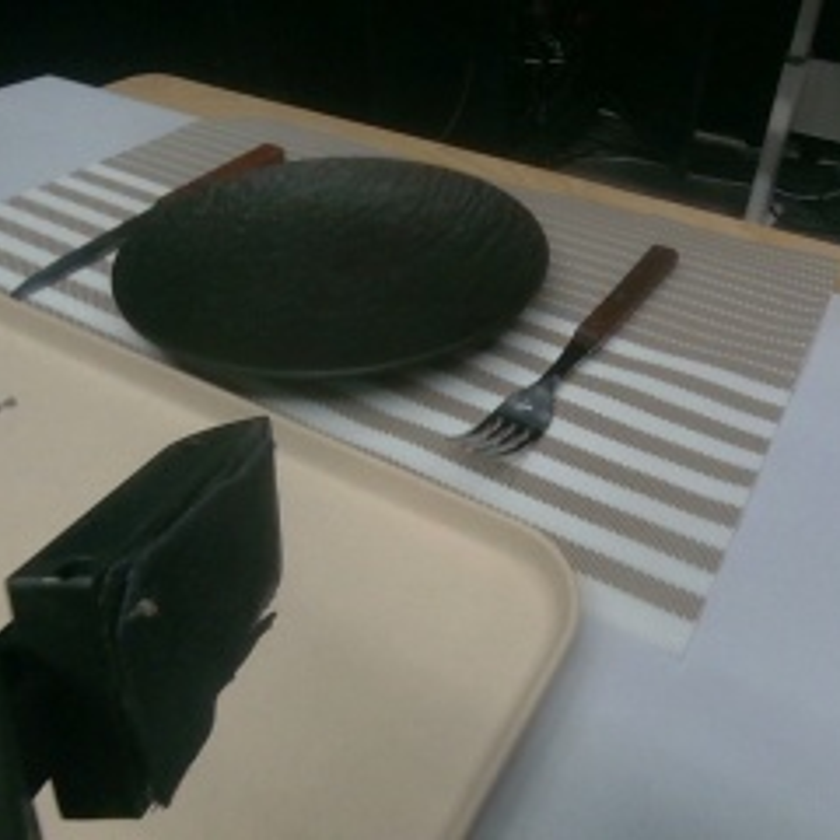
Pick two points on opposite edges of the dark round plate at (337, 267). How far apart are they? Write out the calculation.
Real size: about 20.3 cm
Edge pixels: (112, 276), (546, 259)
Size in pixels = sqrt((546 - 112)^2 + (276 - 259)^2) = 434 px
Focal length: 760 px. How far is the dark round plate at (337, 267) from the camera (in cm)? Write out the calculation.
Distance = focal length * real size / size in pixels = 760 * 20.3 / 434 = 35.5 cm
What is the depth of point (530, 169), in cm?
55.6
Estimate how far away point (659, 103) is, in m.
1.742
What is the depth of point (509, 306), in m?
0.344
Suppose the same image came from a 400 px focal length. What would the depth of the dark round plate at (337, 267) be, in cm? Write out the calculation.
Distance = focal length * real size / size in pixels = 400 * 20.3 / 434 = 18.7 cm
